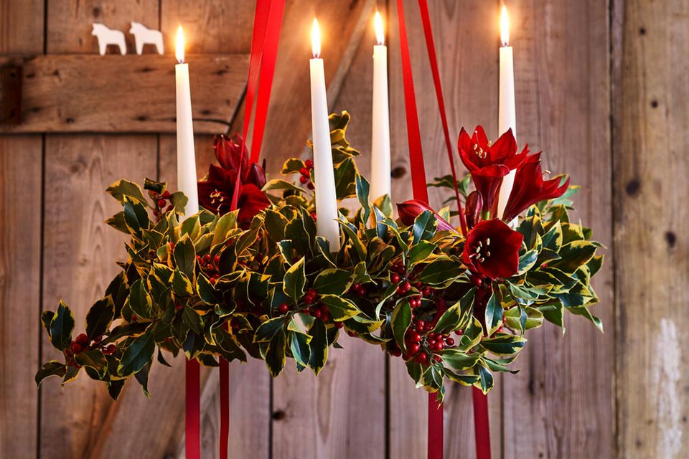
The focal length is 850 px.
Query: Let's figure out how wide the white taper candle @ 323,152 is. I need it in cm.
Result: 2.0 cm wide.
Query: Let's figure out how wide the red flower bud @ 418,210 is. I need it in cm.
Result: 2.8 cm wide.
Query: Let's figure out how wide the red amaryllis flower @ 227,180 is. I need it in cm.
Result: 9.0 cm wide.
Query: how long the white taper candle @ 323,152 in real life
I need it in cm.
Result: Roughly 27.1 cm.
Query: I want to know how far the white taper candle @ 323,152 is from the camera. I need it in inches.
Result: 38.6 in, roughly.
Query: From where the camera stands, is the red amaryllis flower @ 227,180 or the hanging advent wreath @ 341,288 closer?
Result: The hanging advent wreath is nearer.
